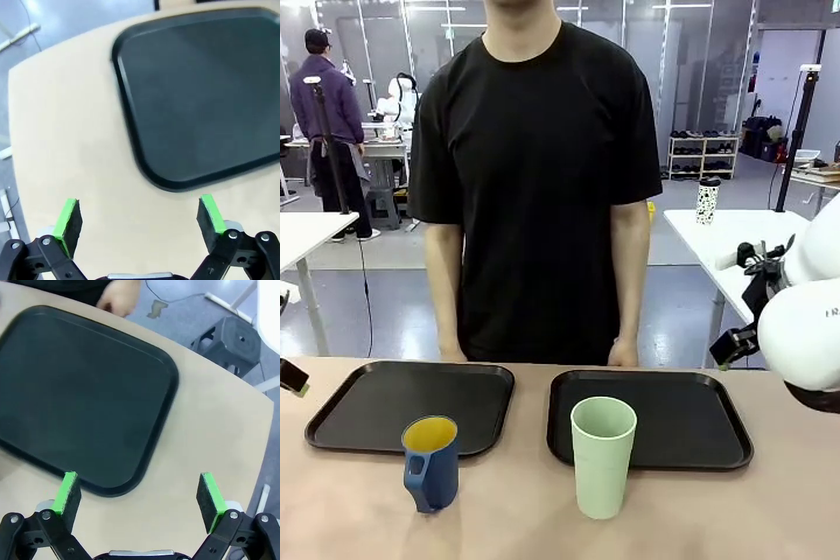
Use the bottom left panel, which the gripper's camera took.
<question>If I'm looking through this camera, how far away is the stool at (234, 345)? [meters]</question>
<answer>0.981m</answer>
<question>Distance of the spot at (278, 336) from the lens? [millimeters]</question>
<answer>471mm</answer>
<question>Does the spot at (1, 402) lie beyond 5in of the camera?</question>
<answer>Yes</answer>
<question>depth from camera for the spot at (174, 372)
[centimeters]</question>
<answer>36.2cm</answer>
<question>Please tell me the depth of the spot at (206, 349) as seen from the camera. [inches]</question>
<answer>43.8in</answer>
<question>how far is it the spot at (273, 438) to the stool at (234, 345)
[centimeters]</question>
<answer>85.7cm</answer>
